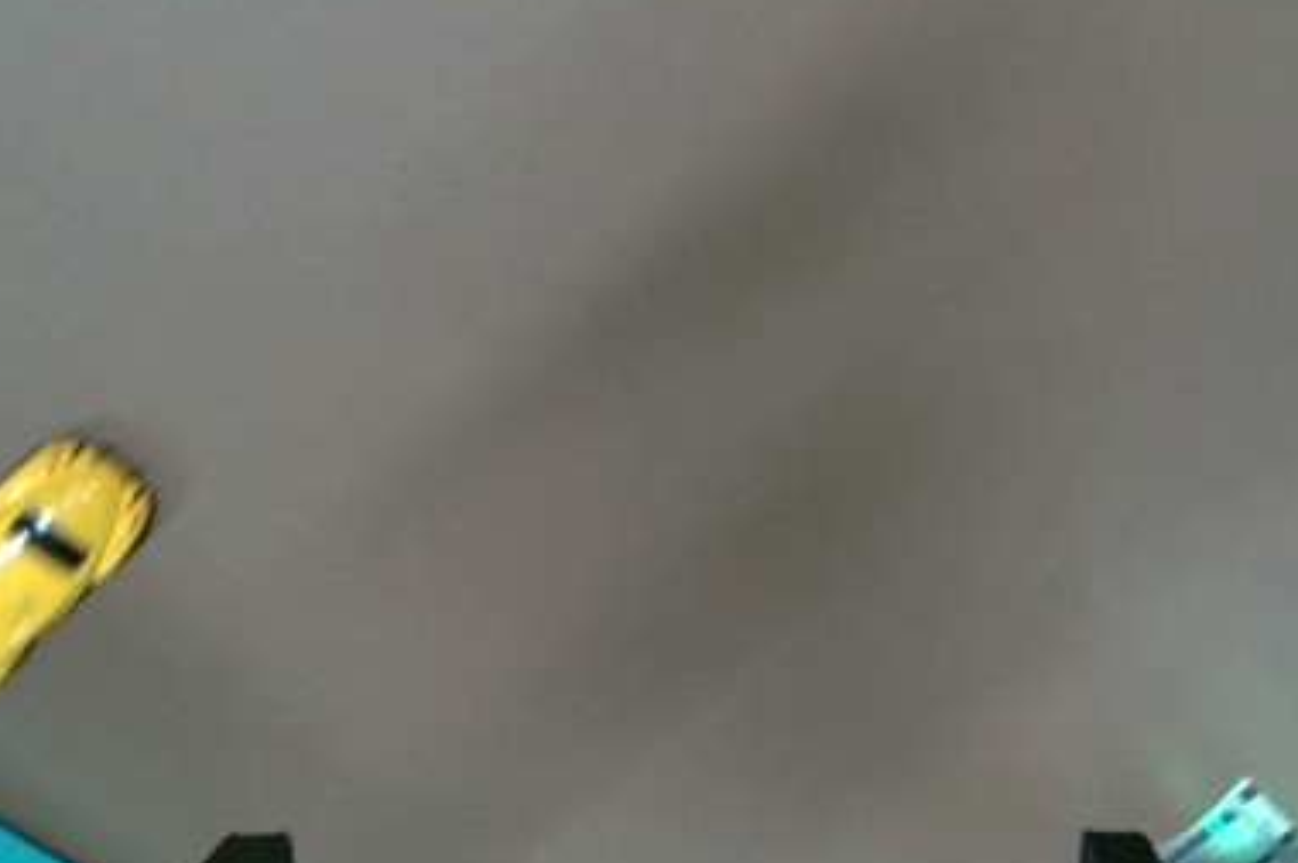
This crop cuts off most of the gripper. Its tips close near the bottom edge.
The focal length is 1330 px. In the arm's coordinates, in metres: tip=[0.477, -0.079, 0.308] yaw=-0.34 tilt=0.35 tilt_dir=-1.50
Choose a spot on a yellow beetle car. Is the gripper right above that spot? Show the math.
Yellow beetle car: at (59, 525)
Spot straight below the gripper: (605, 172)
Gap right in the picture ≈ -0.192 m
Gap up in the picture ≈ -0.103 m
Picture right, in the arm's axes = (cos(yaw), sin(yaw)) = (cos(-0.34), sin(-0.34)) = (0.943, -0.333)
Picture up, in the arm's axes = (-sin(yaw), cos(yaw)) = (0.333, 0.943)
Move = gap right × picture right + gap up × picture up = -0.192 × (0.943, -0.333) + (-0.103) × (0.333, 0.943) = (-0.215, -0.033) m
Target = tip + move = (0.477, -0.079) + (-0.215, -0.033) = (0.262, -0.112) m
Distance to move = √((-0.215)² + (-0.033)²) = 0.218 m
Lined up (within 0.02 m)? 0.218 ≥ 0.02, so no
